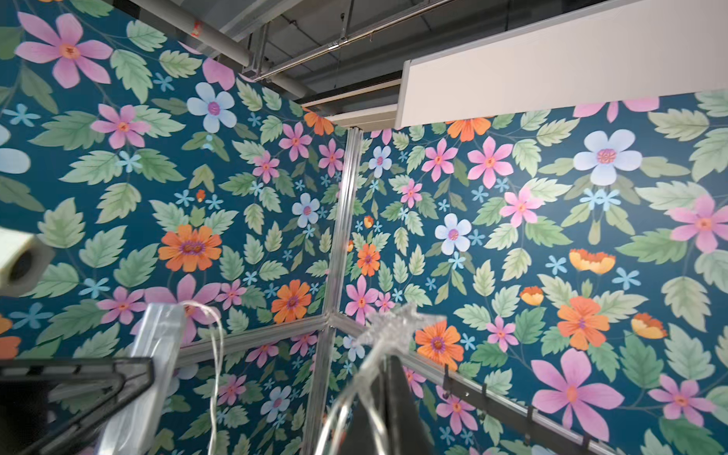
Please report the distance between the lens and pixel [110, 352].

47.2cm.

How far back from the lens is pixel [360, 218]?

76.5cm.

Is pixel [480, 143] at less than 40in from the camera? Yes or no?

Yes.

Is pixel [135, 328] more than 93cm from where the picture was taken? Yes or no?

No.

